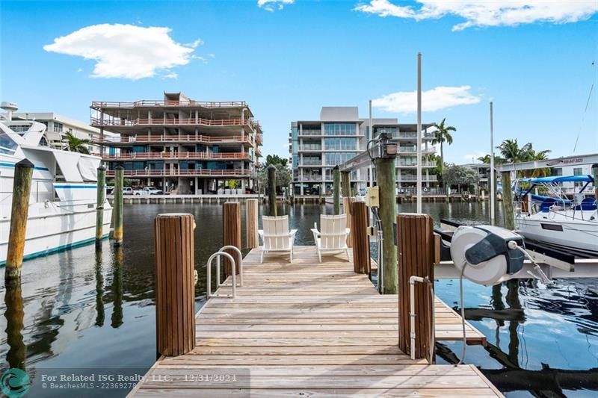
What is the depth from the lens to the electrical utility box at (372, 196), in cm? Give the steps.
Edges: (371, 186), (372, 207)
True size across the view ≈ 30.7 cm
Size in the image = √((372 - 371)² + (207 - 186)²) = 21 px
Focal length ≈ 310 px
Distance from the camera = focal length · true size / size in the image = 310 · 30.7 / 21 = 453.2 cm
